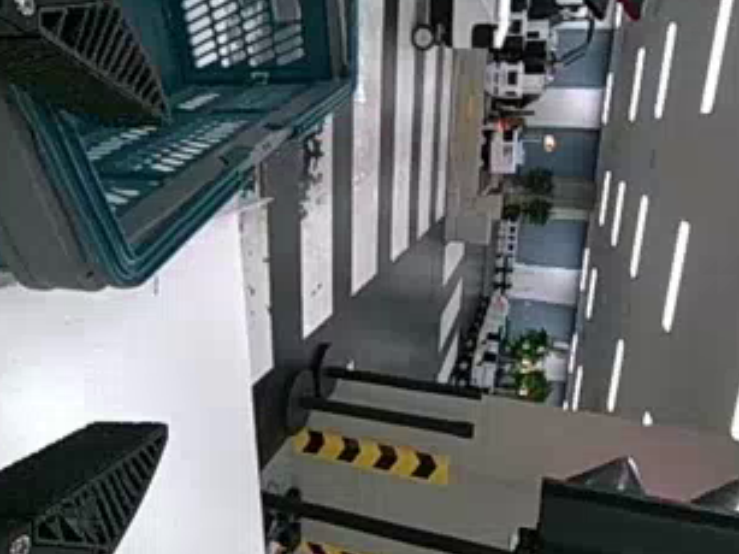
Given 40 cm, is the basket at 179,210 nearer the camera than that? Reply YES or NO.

YES.

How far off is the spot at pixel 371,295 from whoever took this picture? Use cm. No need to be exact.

379 cm.

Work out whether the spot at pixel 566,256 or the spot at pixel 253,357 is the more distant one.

The spot at pixel 566,256.

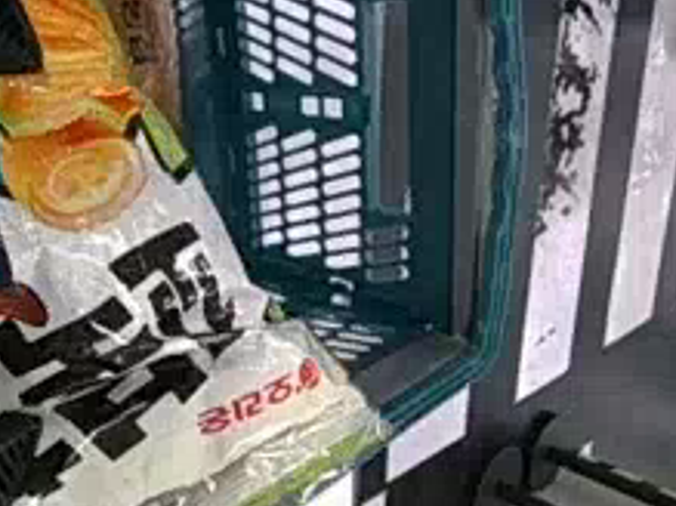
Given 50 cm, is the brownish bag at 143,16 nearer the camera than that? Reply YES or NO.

YES.

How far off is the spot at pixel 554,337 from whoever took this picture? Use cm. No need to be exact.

265 cm.

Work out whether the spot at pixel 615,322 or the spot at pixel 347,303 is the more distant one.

The spot at pixel 615,322.

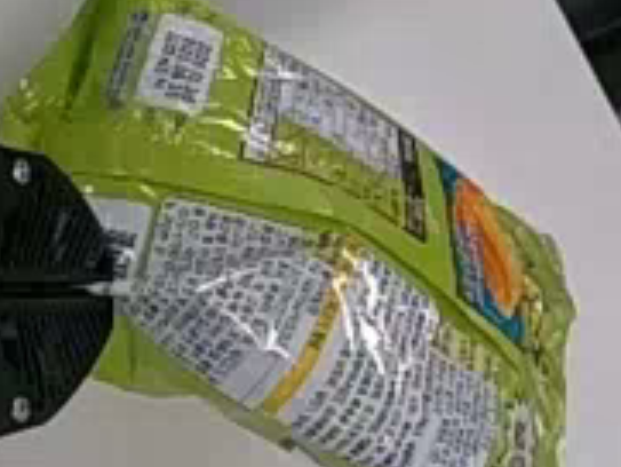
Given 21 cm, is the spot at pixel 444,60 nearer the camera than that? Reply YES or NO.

NO.

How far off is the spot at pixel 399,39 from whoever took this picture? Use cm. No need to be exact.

40 cm.

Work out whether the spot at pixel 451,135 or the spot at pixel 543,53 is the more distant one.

The spot at pixel 543,53.

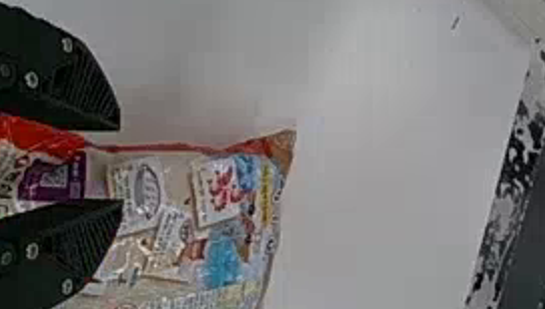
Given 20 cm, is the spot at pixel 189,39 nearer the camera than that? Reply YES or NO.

NO.

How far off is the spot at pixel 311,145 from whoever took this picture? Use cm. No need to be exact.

37 cm.

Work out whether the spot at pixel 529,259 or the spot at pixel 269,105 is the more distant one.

The spot at pixel 529,259.

